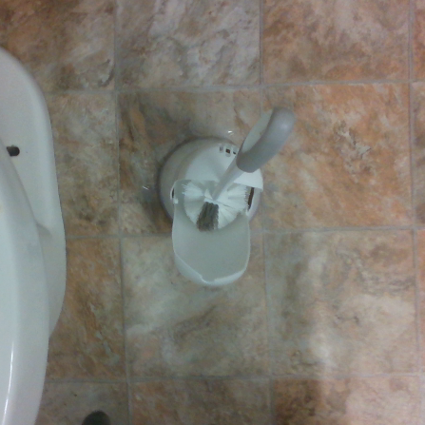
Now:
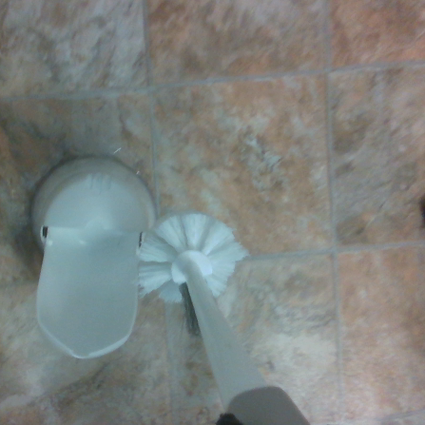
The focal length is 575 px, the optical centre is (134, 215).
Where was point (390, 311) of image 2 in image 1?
out of view
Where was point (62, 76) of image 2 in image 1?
[190, 74]
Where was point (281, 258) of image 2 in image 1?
[364, 231]
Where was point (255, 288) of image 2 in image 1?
[340, 255]
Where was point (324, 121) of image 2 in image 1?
[408, 118]
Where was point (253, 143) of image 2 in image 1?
[346, 134]
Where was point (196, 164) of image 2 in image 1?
[296, 149]
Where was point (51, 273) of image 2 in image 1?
[180, 221]
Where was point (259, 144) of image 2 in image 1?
[351, 135]
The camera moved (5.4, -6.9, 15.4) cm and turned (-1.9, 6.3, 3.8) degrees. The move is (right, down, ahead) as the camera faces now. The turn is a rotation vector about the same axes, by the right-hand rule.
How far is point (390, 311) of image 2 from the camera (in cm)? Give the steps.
Match in image 1: out of view, so can't triangulate
Estimated depth ≈ 65.1 cm
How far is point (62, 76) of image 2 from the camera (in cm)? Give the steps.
Match in image 1: (190, 74)
Lens distortion: small
With the camera's turn undone = (190, 74) rotated by (1.9, -6.3, -3.8) degrees = (117, 53)
Disparity in x = 117 - 62 = 55 px
Pixels from centre = 117 - 134 = -17 px
Depth = (focal length · move right - pixels from centre · move ahead) / disparity = (575 · 5.4 - (-17) · 15.4) / 55 = (3105 - (-261.8)) / 55 = 3366.8 / 55 = 61.2 cm
